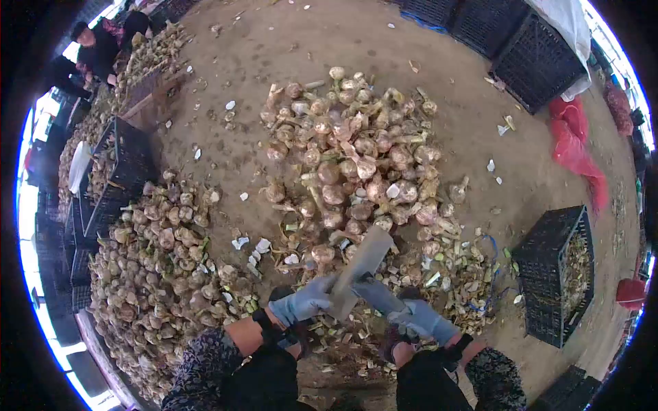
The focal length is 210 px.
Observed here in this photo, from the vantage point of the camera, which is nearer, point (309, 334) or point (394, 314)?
point (394, 314)

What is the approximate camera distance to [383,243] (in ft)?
1.340

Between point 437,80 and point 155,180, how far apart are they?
117.5 centimetres

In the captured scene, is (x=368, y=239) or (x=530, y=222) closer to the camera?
(x=368, y=239)

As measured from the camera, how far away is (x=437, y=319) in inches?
13.48

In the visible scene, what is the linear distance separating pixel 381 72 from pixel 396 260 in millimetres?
631

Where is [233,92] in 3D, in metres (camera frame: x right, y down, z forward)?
(-0.398, -0.412, 0.646)

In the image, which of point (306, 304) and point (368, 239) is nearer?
point (306, 304)

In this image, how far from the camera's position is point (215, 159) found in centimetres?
60.8

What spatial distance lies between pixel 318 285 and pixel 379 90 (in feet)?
1.986

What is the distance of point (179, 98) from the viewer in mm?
666

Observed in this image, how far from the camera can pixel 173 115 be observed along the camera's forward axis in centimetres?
64.7

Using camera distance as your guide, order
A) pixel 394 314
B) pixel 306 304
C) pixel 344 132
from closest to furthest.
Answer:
pixel 306 304 < pixel 394 314 < pixel 344 132

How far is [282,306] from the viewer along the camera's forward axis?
0.329 metres

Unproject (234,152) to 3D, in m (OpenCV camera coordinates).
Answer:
(-0.329, -0.157, 0.595)

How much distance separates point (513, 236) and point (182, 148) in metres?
1.263

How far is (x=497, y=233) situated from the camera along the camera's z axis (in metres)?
0.564

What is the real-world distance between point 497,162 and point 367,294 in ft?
2.131

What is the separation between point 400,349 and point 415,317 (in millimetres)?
151

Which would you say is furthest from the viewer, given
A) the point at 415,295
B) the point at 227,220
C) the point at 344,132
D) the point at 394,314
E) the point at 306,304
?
the point at 227,220

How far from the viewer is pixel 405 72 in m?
0.634

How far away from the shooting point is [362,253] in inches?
15.25

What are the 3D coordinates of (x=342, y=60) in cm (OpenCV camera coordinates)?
(1.3, -52.7, 65.6)
